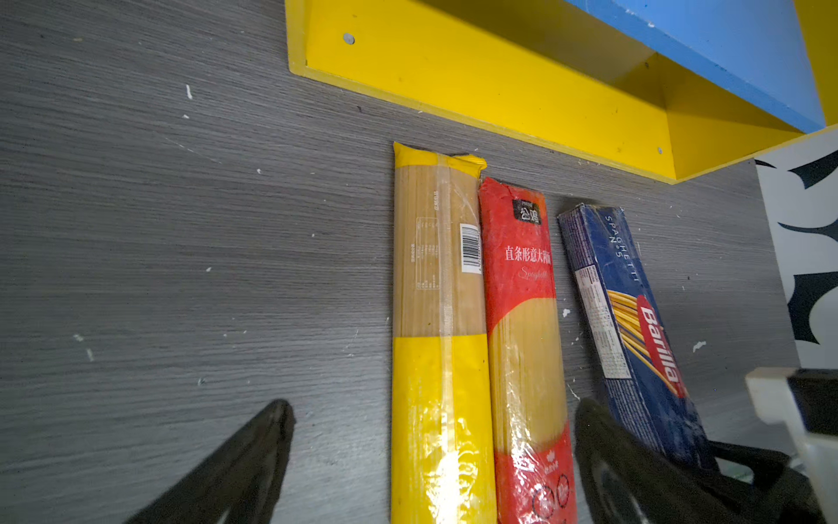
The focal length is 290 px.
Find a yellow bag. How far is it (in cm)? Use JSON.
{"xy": [440, 318], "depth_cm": 22.3}
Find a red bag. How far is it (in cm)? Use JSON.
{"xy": [522, 318], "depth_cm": 24.8}
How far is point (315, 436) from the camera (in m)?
0.203
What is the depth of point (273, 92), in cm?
23.0
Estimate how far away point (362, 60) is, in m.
0.252
